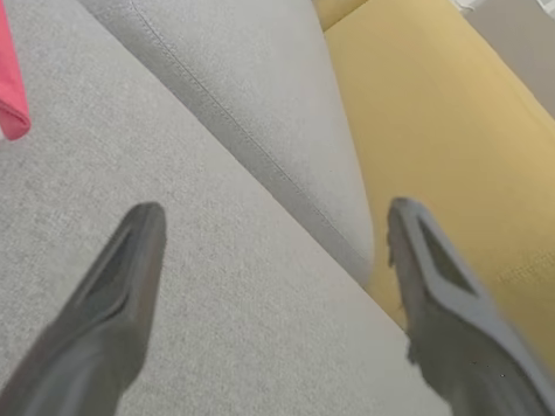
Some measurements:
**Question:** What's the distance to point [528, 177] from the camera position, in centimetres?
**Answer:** 86.3 cm.

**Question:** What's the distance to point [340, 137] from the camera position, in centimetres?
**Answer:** 97.9 cm.

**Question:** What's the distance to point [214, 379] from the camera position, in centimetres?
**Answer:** 30.1 cm.

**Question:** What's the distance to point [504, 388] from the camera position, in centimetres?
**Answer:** 6.9 cm.

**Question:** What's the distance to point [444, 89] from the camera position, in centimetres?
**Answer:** 113.7 cm.

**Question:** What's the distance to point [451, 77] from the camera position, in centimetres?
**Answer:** 114.7 cm.

